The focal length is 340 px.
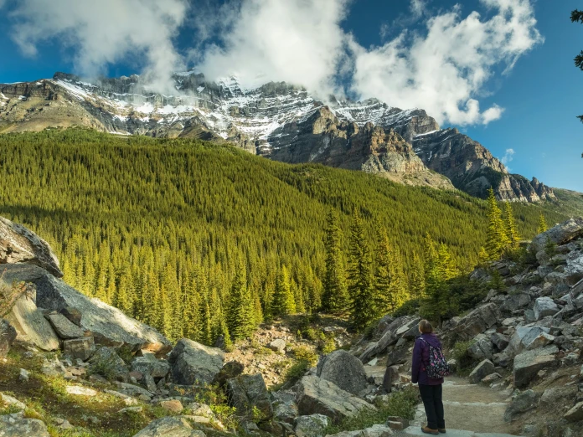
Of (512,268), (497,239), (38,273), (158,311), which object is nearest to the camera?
(38,273)

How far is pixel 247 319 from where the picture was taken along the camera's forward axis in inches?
1815

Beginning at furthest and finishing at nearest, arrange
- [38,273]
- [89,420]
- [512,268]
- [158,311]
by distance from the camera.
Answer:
1. [158,311]
2. [512,268]
3. [38,273]
4. [89,420]

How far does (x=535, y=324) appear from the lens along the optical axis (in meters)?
13.0

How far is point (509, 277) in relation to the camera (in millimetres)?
22407

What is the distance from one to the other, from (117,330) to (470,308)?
65.8ft

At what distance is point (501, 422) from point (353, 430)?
3556 millimetres

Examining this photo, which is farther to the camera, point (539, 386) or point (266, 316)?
point (266, 316)

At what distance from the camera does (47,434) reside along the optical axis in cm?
511

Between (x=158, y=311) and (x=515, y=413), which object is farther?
(x=158, y=311)

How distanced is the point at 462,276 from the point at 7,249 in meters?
29.0

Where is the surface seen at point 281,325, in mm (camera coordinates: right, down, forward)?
(-1273, 14669, 46780)

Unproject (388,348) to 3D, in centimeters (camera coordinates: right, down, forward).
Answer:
(647, 869, 2259)

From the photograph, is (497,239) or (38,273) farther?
(497,239)

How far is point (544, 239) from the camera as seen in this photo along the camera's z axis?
23719 mm

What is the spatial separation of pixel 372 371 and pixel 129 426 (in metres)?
16.1

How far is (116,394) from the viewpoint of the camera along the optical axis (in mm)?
8057

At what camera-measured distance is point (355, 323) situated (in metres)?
43.6

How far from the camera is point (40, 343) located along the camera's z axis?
33.0ft

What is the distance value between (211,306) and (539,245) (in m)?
50.7

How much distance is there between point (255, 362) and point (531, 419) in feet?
109

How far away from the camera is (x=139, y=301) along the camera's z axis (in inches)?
2604

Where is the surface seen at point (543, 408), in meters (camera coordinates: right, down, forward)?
(5.57, 4.22, 7.43)
